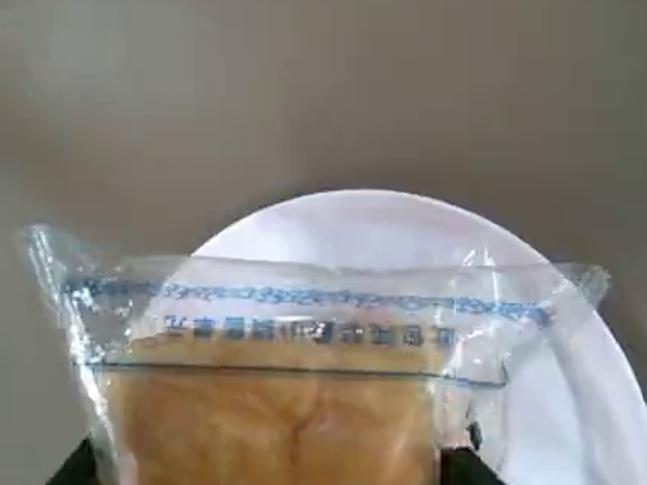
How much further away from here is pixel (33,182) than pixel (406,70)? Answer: Around 3.6 centimetres.
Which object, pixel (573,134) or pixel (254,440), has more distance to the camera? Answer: Pixel (573,134).
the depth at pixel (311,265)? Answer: Around 21.3 centimetres.
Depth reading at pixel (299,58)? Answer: Around 23.4 centimetres.
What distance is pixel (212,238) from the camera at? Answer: Around 21.8 centimetres.
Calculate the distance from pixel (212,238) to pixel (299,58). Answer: Around 7.9 centimetres.
